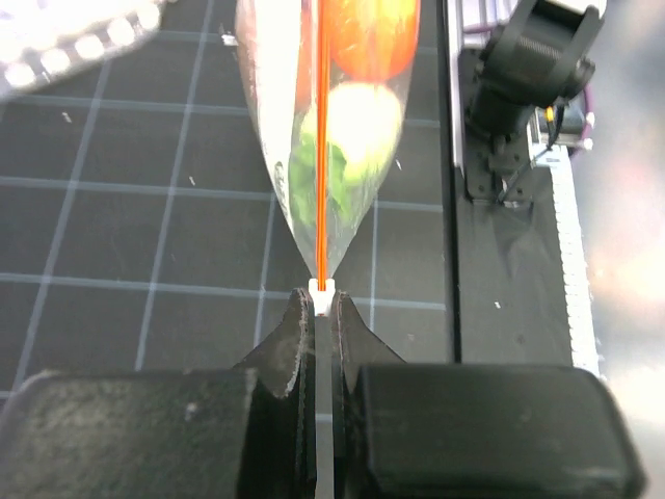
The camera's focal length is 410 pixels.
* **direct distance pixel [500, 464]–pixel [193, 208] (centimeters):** 43.1
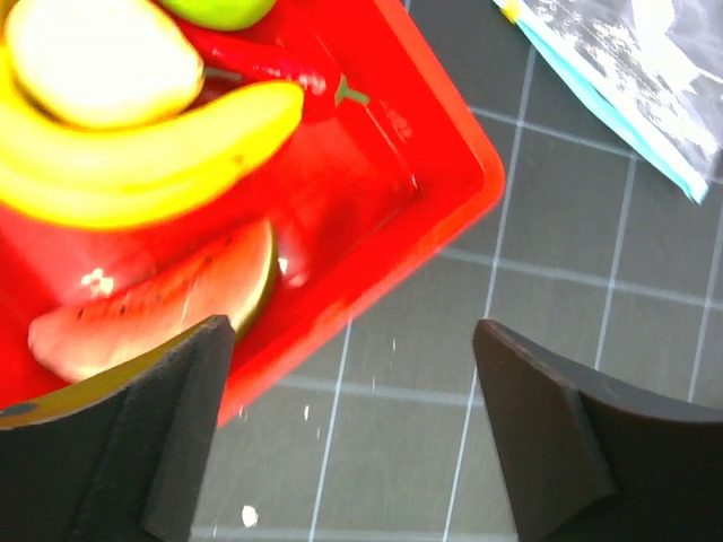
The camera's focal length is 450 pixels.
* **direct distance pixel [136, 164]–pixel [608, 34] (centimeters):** 33.6
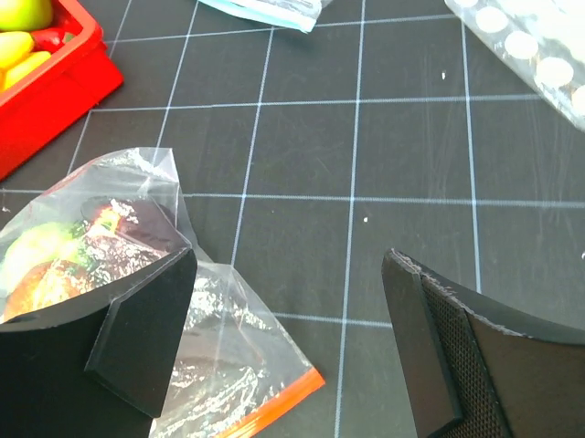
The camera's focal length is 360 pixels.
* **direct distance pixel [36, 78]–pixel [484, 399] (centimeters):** 44.0
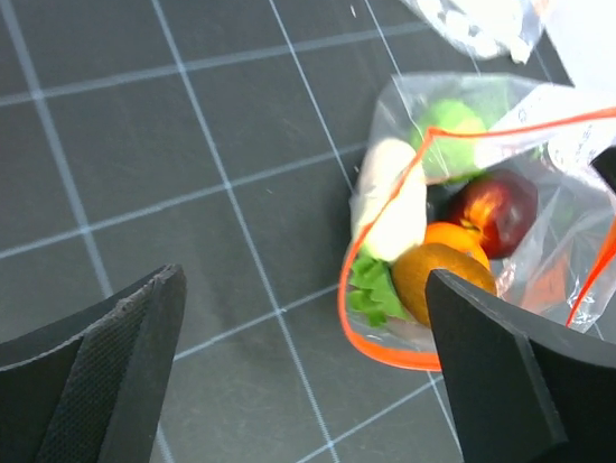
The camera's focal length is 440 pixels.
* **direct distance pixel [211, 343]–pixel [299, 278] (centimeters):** 8.5
